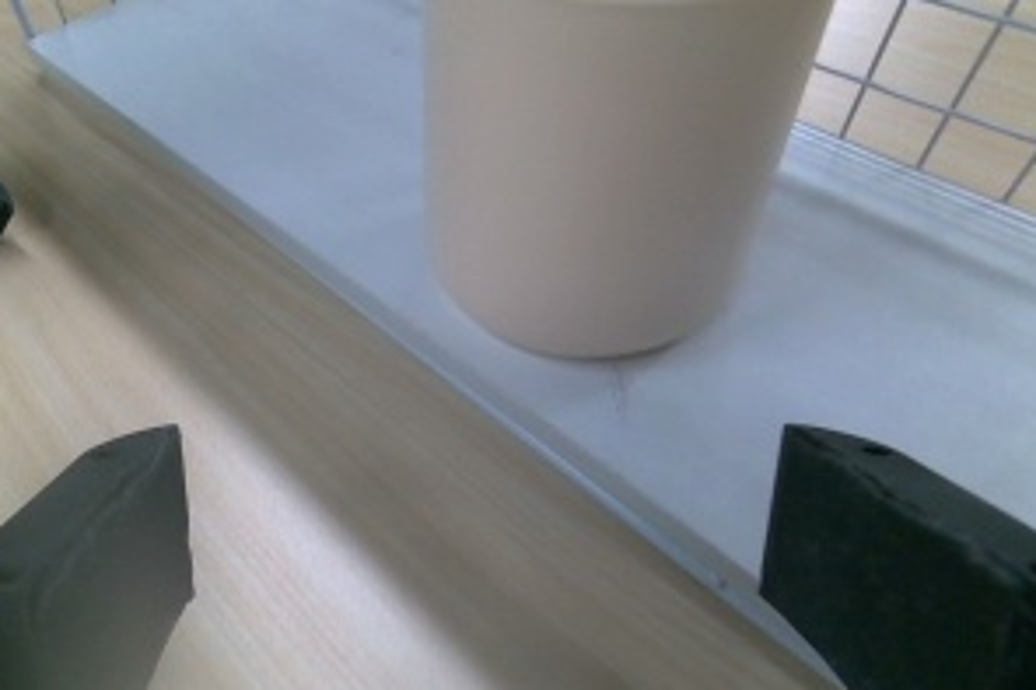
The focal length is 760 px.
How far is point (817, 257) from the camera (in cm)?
21.4
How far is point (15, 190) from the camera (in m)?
0.283
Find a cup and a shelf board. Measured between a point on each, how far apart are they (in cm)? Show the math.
Cup: at (610, 159), depth ≈ 15.0 cm
Shelf board: at (894, 295), depth ≈ 20.3 cm
Gap across the image ≈ 9.3 cm
Depth gap = 20.3 − 15.0 = 5.3 cm
Total distance = √(gap across the image² + depth gap²) = √(9.3² + 5.3²) = 10.7 cm
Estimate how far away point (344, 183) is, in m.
0.248
